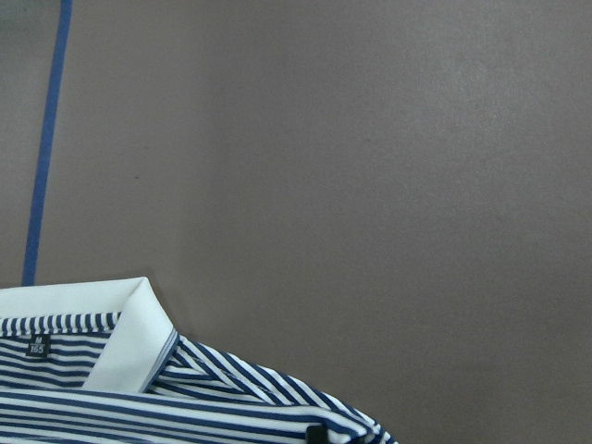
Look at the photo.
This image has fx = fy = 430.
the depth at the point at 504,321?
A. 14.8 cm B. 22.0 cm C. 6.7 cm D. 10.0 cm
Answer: B
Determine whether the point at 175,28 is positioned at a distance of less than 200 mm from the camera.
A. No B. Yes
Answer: A
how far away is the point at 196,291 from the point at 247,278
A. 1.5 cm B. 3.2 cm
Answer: B
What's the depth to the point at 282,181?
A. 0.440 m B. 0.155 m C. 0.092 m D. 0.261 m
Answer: D
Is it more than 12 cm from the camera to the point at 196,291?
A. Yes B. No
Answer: A
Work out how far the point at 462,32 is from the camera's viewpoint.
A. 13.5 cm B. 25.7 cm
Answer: B
